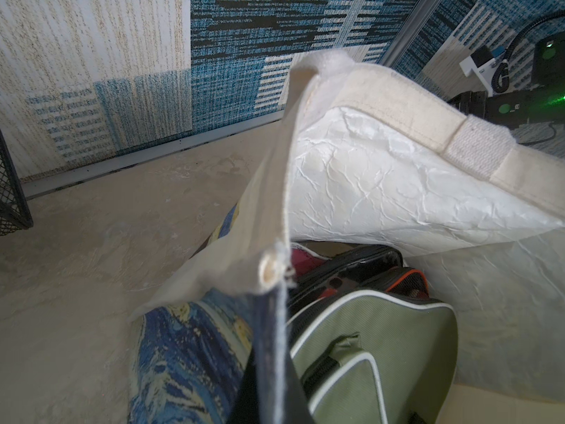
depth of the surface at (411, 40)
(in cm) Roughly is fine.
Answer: 61 centimeters
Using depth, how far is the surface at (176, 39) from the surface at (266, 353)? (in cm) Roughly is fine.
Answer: 36 centimeters
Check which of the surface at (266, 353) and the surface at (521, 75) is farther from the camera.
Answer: The surface at (521, 75)
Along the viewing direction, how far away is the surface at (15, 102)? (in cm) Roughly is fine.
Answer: 24 centimeters
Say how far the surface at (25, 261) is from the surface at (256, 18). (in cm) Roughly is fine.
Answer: 41 centimeters
